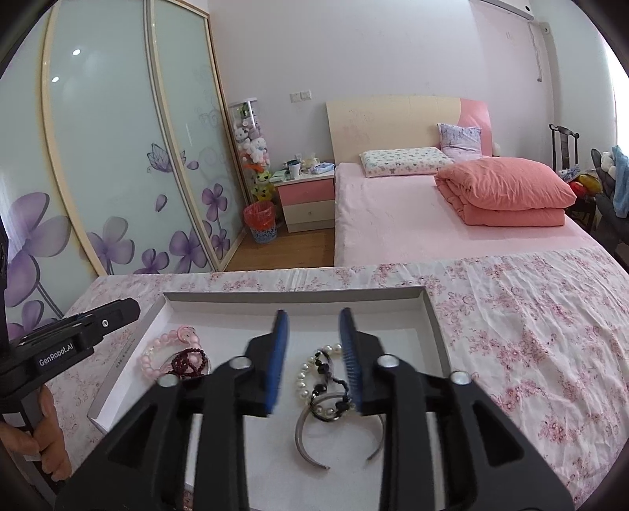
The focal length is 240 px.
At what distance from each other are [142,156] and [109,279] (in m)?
0.910

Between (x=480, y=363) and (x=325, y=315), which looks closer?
(x=480, y=363)

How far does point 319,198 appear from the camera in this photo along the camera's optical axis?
6.055 feet

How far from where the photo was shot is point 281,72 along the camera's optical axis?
1608 mm

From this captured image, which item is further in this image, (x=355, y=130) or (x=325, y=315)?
(x=355, y=130)

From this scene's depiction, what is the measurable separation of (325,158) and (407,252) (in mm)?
1452

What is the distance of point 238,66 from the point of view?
1575 millimetres

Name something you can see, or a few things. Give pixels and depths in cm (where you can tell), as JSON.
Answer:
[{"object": "silver open bangle", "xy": [305, 444]}, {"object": "shallow white tray", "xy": [433, 322], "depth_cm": 19.2}, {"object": "black bead string", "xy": [328, 379]}, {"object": "floral cloth", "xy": [531, 334]}, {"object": "pink bead bracelet", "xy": [165, 350]}, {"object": "dark red bead string", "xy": [193, 364]}]

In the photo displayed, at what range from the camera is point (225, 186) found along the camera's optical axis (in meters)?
1.852

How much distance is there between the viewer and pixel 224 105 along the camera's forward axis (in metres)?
1.757

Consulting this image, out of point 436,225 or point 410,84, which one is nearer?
point 436,225

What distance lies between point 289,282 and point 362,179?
1.390 metres

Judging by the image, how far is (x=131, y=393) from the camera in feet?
0.599

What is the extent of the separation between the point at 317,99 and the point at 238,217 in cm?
124.1

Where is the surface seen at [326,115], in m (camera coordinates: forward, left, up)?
(1.793, -0.108, 1.171)

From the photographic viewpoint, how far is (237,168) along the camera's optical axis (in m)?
2.033

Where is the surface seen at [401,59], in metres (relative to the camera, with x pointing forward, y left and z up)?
(1.428, -0.734, 1.636)

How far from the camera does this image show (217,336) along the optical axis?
9.89 inches
